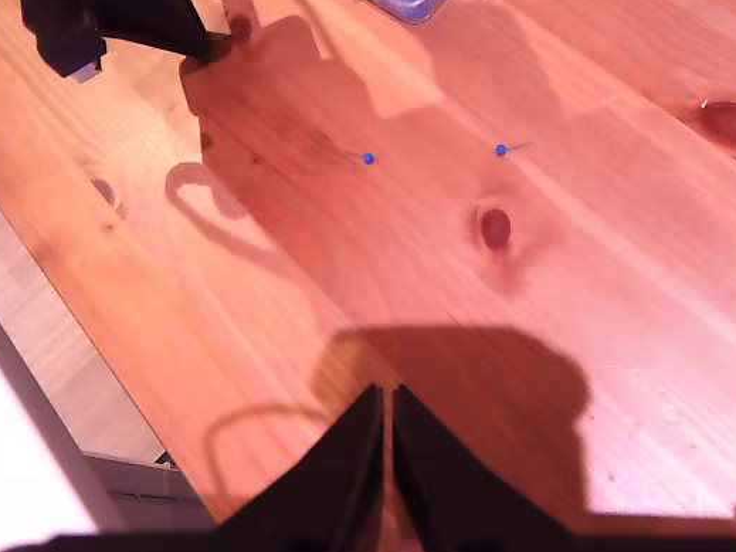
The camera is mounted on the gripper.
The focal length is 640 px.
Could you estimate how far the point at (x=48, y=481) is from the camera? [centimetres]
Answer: Looks like 25.6 centimetres.
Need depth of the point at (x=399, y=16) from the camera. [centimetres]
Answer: Somewhere near 27.8 centimetres.
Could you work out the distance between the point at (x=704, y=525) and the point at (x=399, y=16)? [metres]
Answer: Estimated: 0.224 metres.
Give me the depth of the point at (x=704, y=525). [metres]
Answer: I'd estimate 0.197 metres.
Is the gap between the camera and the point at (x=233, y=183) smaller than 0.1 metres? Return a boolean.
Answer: False
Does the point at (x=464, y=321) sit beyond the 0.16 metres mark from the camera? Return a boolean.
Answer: True
